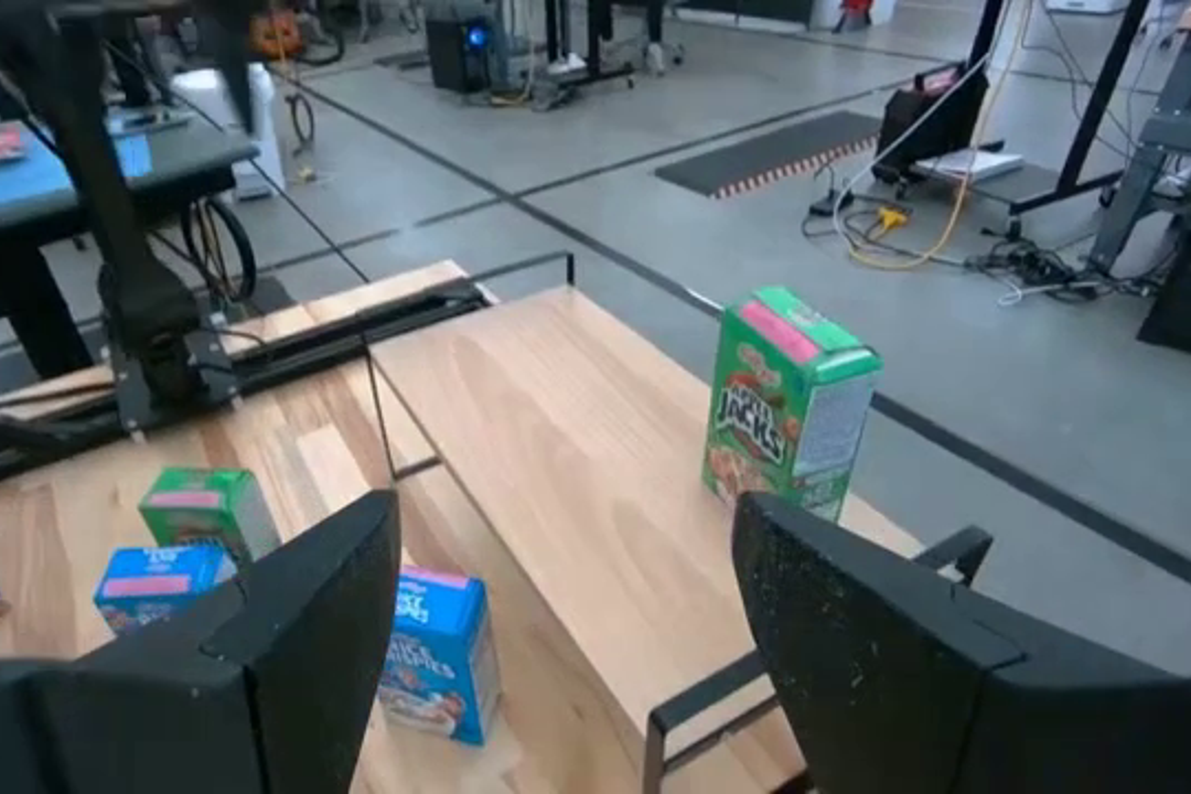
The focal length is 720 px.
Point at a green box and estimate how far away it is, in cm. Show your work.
Location: (204, 503)
Edges: (139, 513), (269, 518)
Span in the image = sqrt((269 - 139)^2 + (518 - 513)^2) = 130 px
Real span: about 9.0 cm
Depth = focal length * real span / span in the image = 720 * 9.0 / 130 = 49.8 cm
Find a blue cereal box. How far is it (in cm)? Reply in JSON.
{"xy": [440, 684], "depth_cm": 43.5}
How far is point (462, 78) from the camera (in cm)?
486.5
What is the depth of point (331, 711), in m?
0.079
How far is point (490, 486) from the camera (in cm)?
45.4
